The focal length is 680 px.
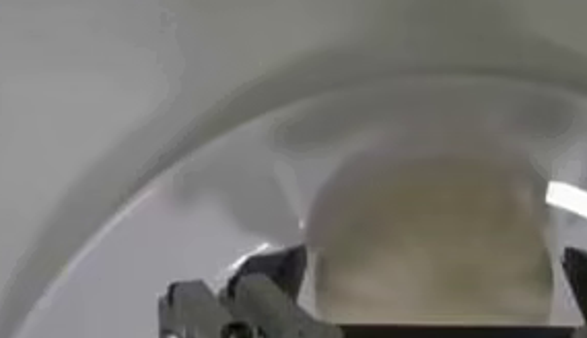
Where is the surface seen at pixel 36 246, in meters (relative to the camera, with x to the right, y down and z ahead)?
(-0.087, 0.026, 0.252)

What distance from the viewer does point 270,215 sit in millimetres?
236

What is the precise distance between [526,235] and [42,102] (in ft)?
0.582

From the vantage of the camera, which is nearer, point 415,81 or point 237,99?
point 415,81

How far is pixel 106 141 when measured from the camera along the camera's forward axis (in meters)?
0.251

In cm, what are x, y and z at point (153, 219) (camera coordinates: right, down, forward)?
(-4.4, 1.6, 23.2)

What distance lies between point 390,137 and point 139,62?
0.094 m

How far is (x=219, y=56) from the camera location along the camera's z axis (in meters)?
0.249

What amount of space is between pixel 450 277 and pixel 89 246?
120mm

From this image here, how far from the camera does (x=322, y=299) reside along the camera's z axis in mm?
252

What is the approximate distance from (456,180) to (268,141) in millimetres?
67

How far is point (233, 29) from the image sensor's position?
249mm

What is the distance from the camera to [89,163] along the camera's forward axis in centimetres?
25.1

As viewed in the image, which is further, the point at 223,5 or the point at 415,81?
the point at 223,5

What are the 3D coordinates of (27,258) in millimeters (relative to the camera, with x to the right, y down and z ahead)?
(-89, 30, 253)

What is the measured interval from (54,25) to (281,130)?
0.301 feet

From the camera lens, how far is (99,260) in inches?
9.16

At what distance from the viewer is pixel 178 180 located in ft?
0.755

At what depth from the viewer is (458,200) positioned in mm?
235

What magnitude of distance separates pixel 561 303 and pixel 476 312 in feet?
0.115
